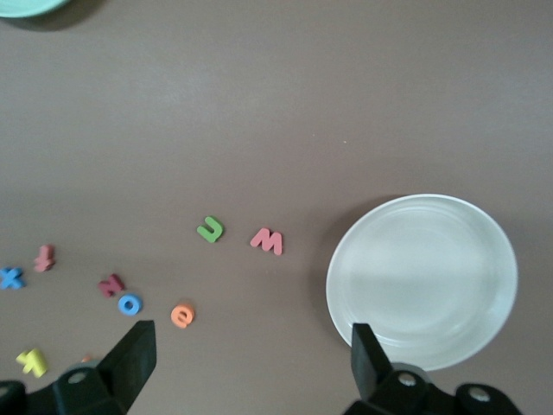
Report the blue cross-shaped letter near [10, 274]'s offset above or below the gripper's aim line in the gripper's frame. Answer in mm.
You'd move 44 millimetres down.
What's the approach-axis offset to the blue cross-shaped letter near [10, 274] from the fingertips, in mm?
Around 228 millimetres to go.
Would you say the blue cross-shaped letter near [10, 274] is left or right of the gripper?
Going by the photo, left.
